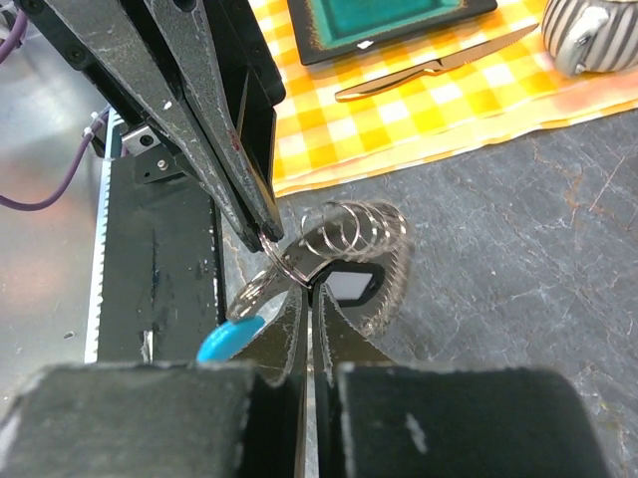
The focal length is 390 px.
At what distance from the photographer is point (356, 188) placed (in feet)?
1.173

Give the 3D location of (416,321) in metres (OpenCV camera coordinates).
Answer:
(0.075, 0.062, 0.297)

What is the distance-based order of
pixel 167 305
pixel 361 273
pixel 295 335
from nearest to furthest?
pixel 295 335
pixel 361 273
pixel 167 305

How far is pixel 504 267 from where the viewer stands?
11.79 inches

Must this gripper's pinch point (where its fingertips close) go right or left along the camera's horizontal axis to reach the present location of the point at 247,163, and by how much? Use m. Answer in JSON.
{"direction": "left", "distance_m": 0.021}

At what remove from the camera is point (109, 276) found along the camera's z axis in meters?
0.371

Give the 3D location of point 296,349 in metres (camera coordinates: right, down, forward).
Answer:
(-0.005, 0.025, 0.088)

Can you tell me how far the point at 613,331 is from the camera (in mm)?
265

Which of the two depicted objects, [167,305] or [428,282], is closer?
[428,282]

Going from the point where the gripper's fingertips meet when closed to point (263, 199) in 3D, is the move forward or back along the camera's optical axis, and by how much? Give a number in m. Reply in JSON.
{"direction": "back", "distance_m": 0.021}

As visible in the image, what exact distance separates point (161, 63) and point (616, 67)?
0.379 m

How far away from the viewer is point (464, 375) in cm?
3.4

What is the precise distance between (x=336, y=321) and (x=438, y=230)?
0.239 metres

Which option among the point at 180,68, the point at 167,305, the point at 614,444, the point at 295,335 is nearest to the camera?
the point at 295,335

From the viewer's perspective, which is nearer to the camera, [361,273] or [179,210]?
[361,273]

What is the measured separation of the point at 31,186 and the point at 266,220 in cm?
45.7

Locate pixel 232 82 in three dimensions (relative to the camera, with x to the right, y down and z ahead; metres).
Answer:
(-0.034, -0.064, 0.158)

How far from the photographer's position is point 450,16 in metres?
0.403

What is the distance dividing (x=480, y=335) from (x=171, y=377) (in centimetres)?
28.7

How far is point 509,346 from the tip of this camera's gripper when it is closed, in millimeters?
196

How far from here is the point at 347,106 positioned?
15.59 inches

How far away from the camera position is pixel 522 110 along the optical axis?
34.9cm

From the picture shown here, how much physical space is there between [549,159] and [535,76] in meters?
0.092

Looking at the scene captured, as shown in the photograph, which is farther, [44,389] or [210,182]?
[210,182]

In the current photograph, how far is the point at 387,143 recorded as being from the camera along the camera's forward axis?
36.6 cm

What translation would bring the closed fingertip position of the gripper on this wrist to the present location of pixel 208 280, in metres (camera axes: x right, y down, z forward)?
(-0.095, 0.015, 0.200)

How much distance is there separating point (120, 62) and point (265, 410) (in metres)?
0.122
